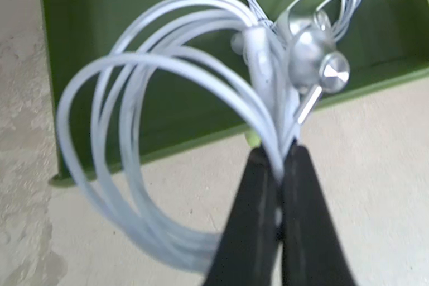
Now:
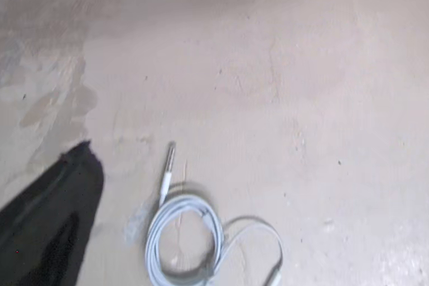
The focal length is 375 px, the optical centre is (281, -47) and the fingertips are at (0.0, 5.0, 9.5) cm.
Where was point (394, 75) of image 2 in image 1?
[392, 181]
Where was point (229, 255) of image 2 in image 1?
out of view
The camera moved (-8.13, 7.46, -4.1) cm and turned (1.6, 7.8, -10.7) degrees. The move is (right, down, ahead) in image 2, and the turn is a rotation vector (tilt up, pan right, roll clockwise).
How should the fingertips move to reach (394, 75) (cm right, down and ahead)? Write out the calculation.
In image 1: (392, 181)
Lens distortion: small
Corrected for the turn = (392, 181) rotated by (-1.6, -7.8, 10.7) degrees = (296, 202)
Parallax in y = 202 - 75 = 127 px
Pixels from centre = 202 - (-47) = 249 px
Depth = (focal length * move down - pixels from centre * move ahead) / parallax = (375 * 7.46 - 249 * (-4.1)) / 127 = (2797.5 - (-1020.9)) / 127 = 3818.4 / 127 = 30.1 cm
Right of the camera ~ 9.1 cm
Down from the camera ~ 9.1 cm
Offset = (right, down, depth) - fingertips = (9.1, 9.1, 30.1) - (0.0, 5.0, 9.5) = (9.1, 4.1, 20.6) cm
Between the fingers? no
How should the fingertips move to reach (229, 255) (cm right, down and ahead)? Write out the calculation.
In image 1: out of view, so can't triangulate
Depth ~ 24.8 cm
Right of the camera ~ -3.4 cm
Down from the camera ~ 18.7 cm
Offset = (right, down, depth) - fingertips = (-3.4, 18.7, 24.8) - (0.0, 5.0, 9.5) = (-3.4, 13.7, 15.3) cm
Between the fingers? no
